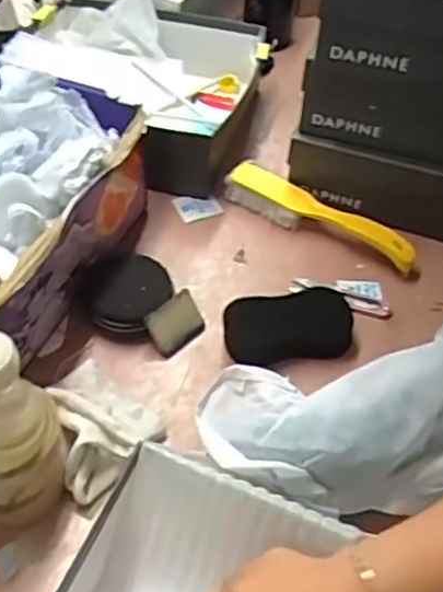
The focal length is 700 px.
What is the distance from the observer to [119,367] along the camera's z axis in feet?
2.245

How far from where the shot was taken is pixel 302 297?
2.358 ft

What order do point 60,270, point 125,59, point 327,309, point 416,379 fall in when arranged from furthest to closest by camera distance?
point 125,59 > point 327,309 > point 60,270 > point 416,379

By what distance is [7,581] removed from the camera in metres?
0.558

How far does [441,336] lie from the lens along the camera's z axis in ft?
2.096

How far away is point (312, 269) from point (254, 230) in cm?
8.5

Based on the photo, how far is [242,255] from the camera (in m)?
0.788

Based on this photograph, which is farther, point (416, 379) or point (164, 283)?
point (164, 283)

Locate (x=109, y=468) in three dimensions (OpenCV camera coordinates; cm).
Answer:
(-9.5, 14.6, 60.3)

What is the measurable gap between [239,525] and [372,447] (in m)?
0.119

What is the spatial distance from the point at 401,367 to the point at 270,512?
0.174m

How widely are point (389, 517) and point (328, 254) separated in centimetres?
29.9

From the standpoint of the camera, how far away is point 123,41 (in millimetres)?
924

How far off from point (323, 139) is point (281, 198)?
0.262ft

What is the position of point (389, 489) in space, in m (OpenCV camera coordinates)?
(0.134, 0.154, 0.592)

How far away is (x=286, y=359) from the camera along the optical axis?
0.696 m

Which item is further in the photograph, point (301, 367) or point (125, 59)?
point (125, 59)

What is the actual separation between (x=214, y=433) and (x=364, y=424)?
0.384 feet

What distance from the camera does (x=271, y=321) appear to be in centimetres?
70.5

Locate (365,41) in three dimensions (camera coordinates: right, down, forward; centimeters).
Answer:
(13.3, -23.4, 64.3)

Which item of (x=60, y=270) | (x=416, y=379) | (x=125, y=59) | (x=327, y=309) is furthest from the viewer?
(x=125, y=59)

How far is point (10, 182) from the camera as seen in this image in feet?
1.980
